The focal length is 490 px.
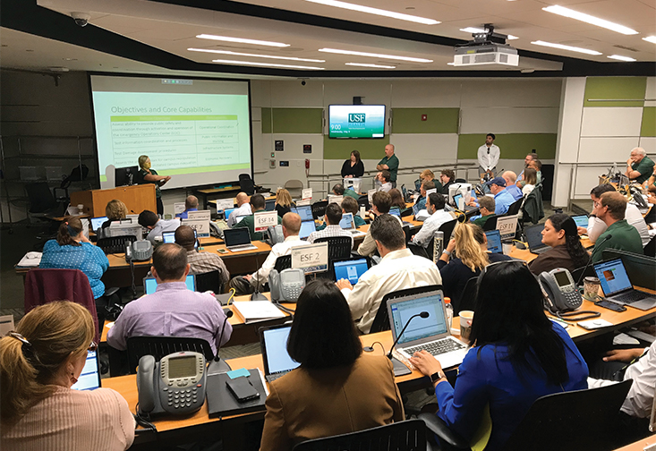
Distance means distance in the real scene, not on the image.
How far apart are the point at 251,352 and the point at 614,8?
4950 mm

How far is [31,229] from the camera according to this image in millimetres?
10078

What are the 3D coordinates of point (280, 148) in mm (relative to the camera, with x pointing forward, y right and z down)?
(13648, -1329, -2170)

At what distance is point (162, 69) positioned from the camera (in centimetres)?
898

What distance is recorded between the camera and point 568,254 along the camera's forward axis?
4082mm

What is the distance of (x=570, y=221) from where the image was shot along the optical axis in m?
4.12

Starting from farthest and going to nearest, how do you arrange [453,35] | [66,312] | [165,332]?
1. [453,35]
2. [165,332]
3. [66,312]

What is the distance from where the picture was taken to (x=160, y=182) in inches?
381

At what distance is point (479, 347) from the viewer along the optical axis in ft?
6.56

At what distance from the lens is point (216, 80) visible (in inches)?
456

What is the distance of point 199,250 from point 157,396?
3694mm

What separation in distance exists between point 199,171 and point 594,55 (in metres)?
8.80

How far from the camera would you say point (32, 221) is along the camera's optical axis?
10.7m

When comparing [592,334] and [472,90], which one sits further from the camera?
[472,90]

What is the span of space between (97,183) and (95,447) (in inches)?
351

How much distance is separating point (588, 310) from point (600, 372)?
1.89 feet

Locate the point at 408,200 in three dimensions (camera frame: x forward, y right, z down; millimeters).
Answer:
(9555, 1580, -483)

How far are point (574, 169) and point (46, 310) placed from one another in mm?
12361

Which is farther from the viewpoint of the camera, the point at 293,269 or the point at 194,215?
the point at 194,215

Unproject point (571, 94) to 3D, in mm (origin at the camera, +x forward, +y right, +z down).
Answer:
(11562, 5780, -3113)

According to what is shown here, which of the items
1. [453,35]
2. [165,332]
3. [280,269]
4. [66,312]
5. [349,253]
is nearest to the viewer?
[66,312]

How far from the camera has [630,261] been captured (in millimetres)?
3982

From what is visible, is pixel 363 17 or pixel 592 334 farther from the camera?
pixel 363 17
